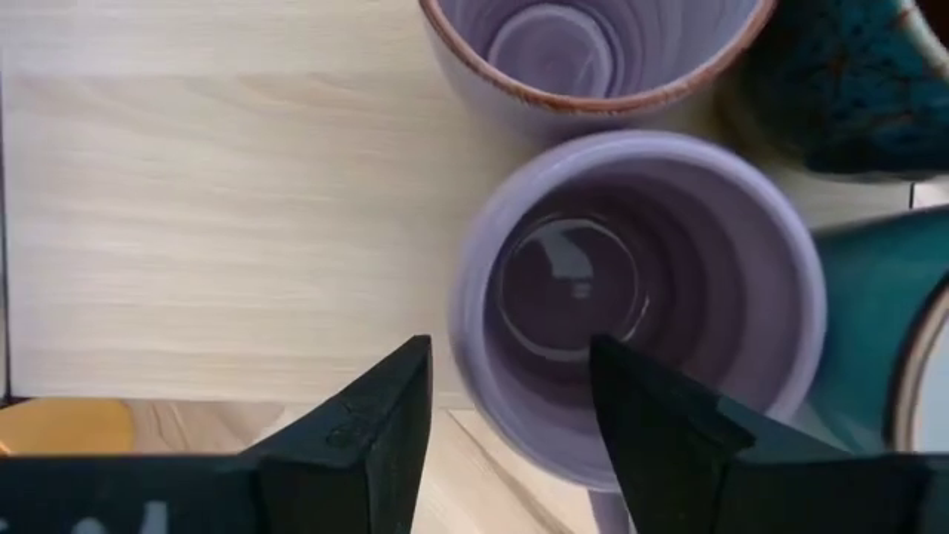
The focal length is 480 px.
Is the gripper situated to the left of the ribbed lilac mug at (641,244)?
a: No
b: Yes
b

In which horizontal direction in the image should the gripper be moved to increase its clearance from the light wooden board at (255,165)?
a: right
b: left
a

